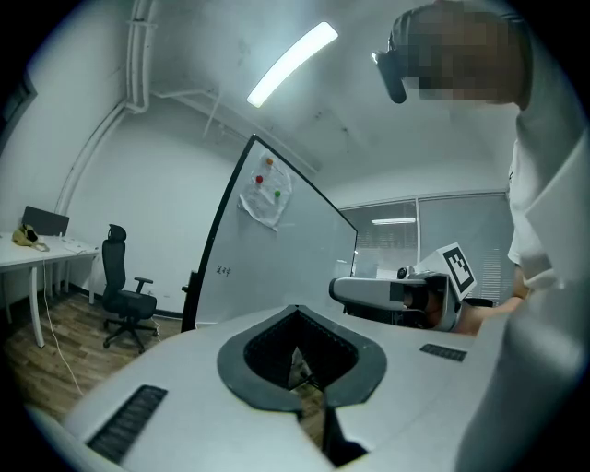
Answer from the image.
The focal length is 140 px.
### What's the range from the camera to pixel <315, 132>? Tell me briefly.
The depth is 2.24 meters.

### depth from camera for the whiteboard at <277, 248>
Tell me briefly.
Approximately 0.60 meters.

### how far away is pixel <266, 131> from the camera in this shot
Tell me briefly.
About 2.17 meters.

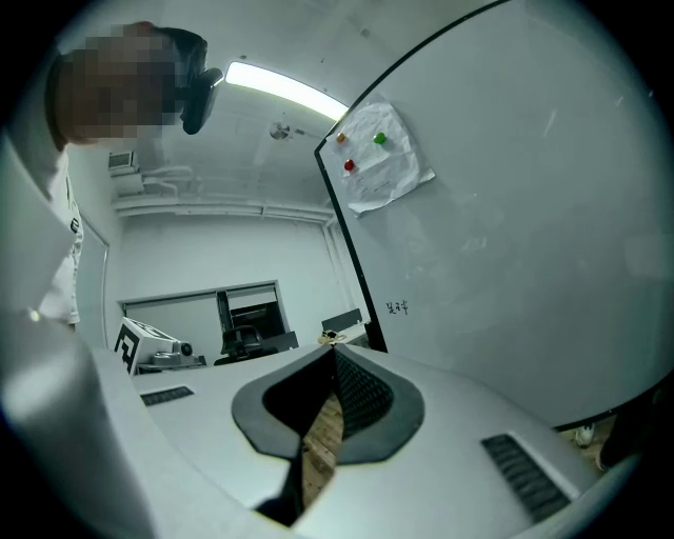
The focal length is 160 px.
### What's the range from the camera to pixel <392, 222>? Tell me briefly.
The depth is 0.31 meters.

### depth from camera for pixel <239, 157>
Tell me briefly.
Approximately 1.90 meters.

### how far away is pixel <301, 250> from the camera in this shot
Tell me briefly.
About 2.73 meters.

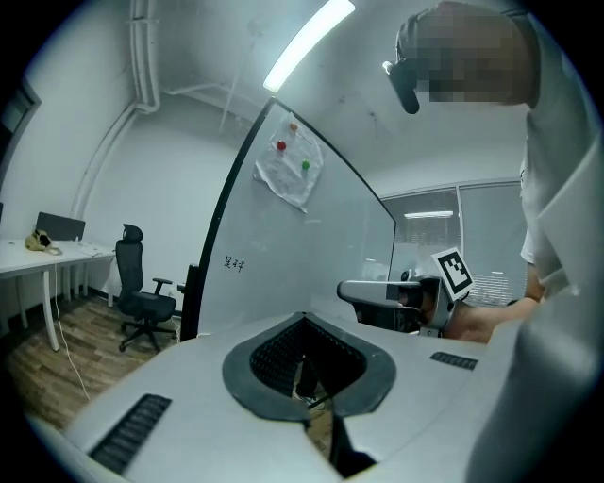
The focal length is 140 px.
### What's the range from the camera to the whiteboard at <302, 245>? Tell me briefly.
The depth is 0.46 meters.

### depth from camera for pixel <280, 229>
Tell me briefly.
Approximately 0.41 meters.

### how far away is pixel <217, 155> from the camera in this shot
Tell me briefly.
About 1.82 meters.

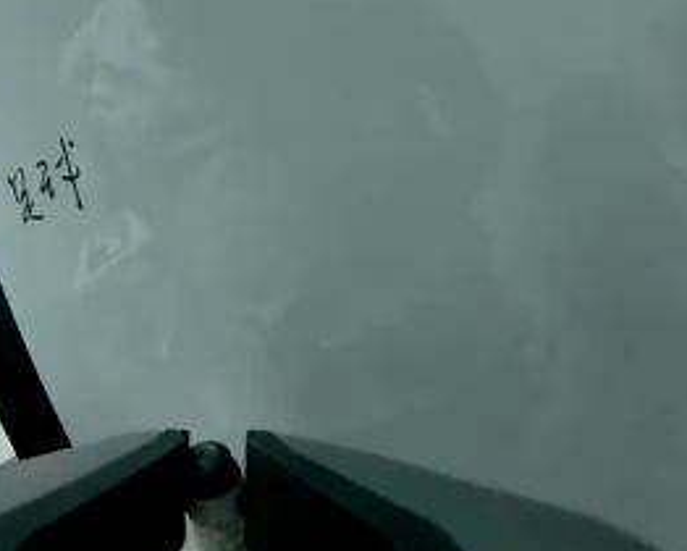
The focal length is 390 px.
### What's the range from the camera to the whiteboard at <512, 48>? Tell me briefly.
The depth is 0.10 meters.

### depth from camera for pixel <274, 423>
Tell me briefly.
Approximately 0.14 meters.

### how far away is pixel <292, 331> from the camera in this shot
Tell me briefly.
About 0.13 meters.

